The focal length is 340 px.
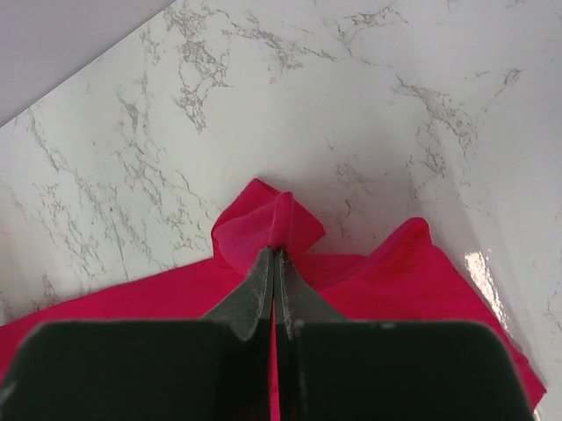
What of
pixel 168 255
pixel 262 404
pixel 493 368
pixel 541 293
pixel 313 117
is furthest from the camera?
pixel 168 255

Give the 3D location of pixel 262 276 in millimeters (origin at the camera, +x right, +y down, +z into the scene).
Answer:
(-5, 21, 110)

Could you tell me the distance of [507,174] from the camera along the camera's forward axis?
23.5 centimetres

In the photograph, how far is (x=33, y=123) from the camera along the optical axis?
1.475 feet

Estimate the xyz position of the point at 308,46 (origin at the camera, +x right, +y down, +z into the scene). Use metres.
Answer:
(0.025, -0.141, 0.290)

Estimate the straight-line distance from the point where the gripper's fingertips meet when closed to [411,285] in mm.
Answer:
154

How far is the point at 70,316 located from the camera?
0.431 metres

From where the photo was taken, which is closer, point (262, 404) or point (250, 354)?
point (250, 354)

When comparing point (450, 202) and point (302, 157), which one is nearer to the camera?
point (450, 202)

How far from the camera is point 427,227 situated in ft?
0.836

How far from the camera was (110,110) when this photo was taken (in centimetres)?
39.0

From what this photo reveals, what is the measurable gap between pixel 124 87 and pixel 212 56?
12.0cm

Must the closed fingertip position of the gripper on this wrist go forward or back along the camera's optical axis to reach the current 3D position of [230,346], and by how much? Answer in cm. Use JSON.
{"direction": "back", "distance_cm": 10.9}

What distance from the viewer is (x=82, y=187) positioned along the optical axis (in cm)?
41.6

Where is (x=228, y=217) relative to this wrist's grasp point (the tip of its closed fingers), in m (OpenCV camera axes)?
(-0.046, -0.015, 0.175)

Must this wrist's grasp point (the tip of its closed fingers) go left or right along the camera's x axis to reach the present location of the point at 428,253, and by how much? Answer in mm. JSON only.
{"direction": "right", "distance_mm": 113}

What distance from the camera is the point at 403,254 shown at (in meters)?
0.261

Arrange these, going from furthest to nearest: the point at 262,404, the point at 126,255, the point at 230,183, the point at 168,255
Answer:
the point at 126,255
the point at 168,255
the point at 230,183
the point at 262,404

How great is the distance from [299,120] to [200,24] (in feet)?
0.483

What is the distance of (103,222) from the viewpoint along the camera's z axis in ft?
1.325

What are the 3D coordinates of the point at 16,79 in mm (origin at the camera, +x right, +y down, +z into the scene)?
(-306, -154, 395)

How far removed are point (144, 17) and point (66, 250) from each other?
11.67 inches

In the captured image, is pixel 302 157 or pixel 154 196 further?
pixel 154 196

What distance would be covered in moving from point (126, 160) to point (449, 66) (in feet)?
1.076

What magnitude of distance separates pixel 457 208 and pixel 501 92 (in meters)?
0.085

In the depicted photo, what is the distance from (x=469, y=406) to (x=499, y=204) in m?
0.252

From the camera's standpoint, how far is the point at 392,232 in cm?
26.9
